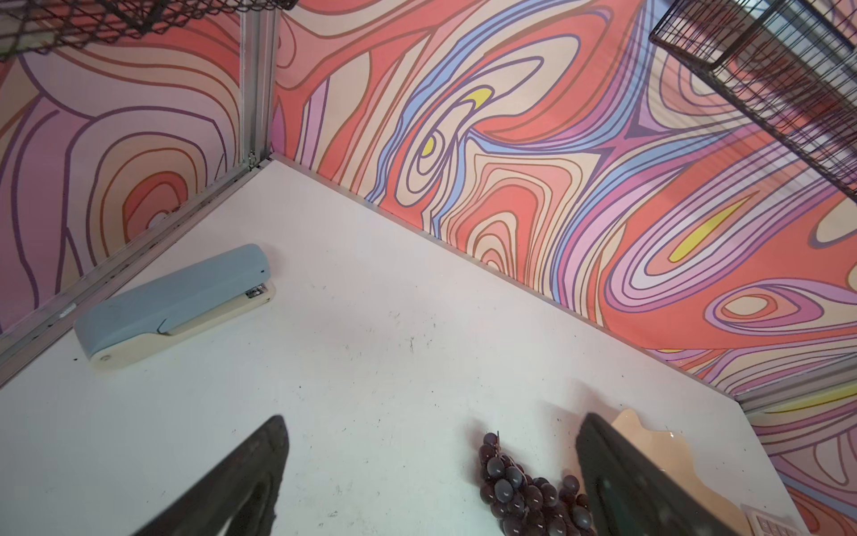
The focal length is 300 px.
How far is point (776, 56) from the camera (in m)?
0.328
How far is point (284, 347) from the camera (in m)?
0.335
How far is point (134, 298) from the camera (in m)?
0.253
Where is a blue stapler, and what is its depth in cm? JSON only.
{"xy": [150, 317], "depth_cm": 25.1}
